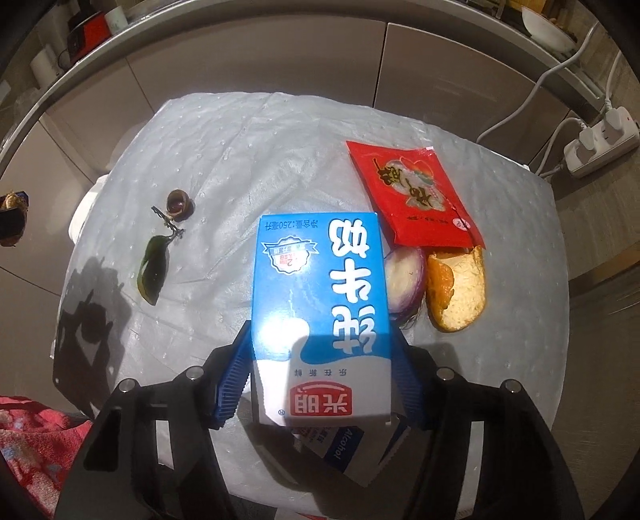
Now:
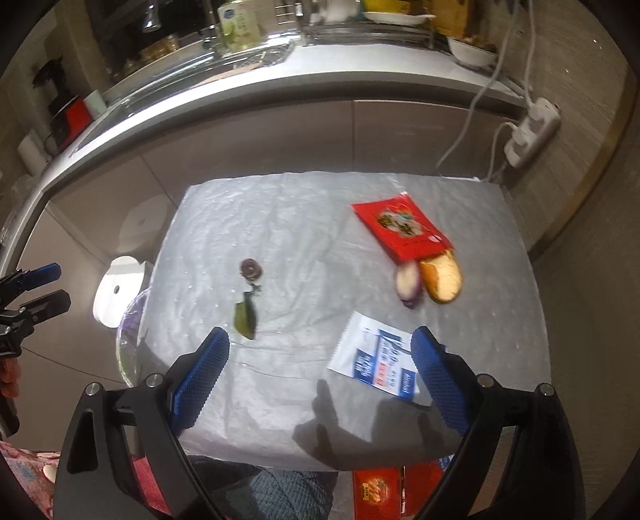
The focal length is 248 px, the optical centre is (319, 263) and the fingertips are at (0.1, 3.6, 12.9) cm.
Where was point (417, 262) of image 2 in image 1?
[425, 253]
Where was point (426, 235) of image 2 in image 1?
[448, 213]
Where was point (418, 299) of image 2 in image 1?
[408, 315]
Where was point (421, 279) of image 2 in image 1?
[422, 285]
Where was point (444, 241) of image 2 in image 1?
[473, 231]
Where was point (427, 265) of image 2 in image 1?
[440, 263]
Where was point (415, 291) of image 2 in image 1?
[408, 303]
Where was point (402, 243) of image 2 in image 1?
[408, 215]
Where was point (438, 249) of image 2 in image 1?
[462, 241]
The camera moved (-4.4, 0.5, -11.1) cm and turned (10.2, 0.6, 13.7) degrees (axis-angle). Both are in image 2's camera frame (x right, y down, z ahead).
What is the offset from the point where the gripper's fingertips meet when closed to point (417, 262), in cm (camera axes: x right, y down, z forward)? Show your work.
Same point in image 1: (425, 253)
Lens distortion: too large to triangulate
Depth by eye ≈ 25.6 cm
Right of the camera ≈ 10.8 cm
Down from the camera ≈ -0.1 cm
Offset = (right, down, depth) - fingertips = (10.8, -0.1, 25.6) - (0.1, 3.6, 12.9) = (10.7, -3.7, 12.7) cm
Between the fingers? no
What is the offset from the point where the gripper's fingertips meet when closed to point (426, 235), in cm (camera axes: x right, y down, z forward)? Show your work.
Same point in image 1: (448, 213)
Lens distortion: too large to triangulate
Depth by eye ≈ 28.9 cm
Right of the camera ≈ 13.4 cm
Down from the camera ≈ -3.6 cm
Offset = (right, down, depth) - fingertips = (13.4, -3.6, 28.9) - (0.1, 3.6, 12.9) = (13.3, -7.2, 16.0) cm
Between the fingers? no
